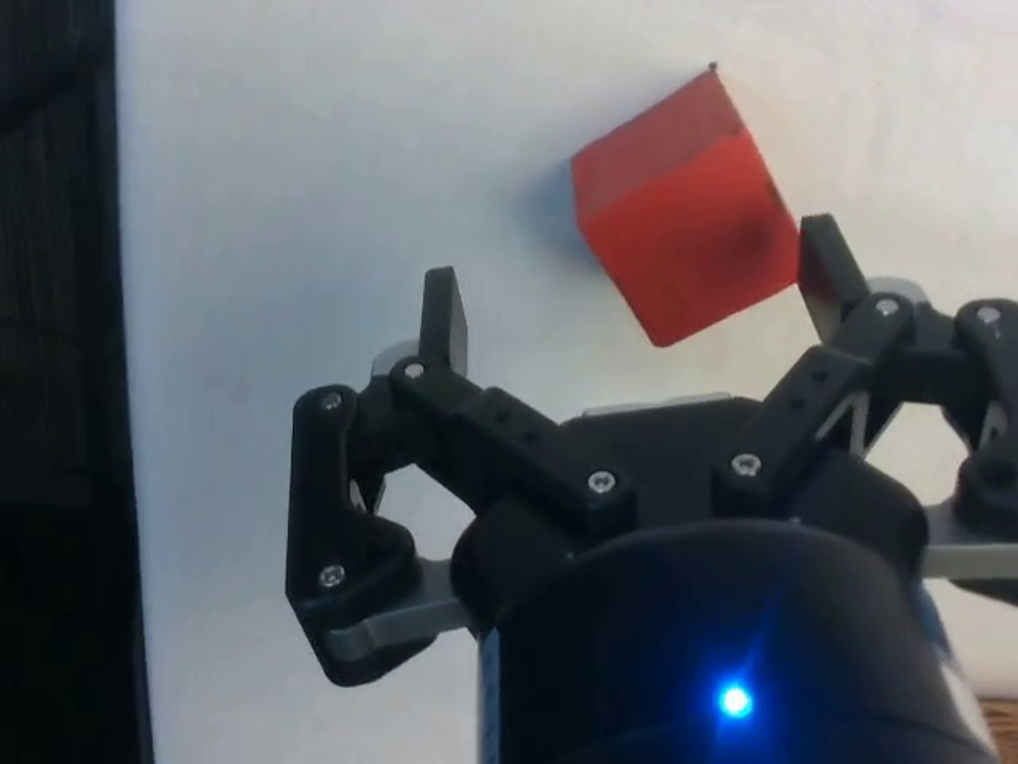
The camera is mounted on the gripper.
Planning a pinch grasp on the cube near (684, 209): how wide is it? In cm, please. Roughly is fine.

5 cm

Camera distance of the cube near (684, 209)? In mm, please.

252 mm

